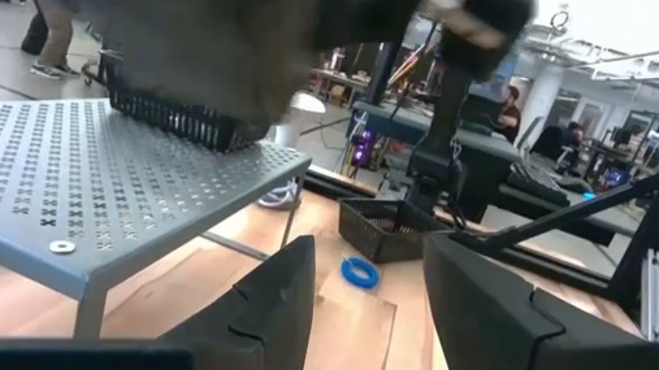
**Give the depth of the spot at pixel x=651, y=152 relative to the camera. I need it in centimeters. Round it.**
357

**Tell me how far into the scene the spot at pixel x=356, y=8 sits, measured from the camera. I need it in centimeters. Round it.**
21

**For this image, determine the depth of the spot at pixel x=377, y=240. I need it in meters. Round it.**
0.57

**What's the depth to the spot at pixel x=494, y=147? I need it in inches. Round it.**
42

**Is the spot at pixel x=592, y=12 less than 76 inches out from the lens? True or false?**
false

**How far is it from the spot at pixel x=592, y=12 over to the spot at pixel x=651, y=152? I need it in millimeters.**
1334

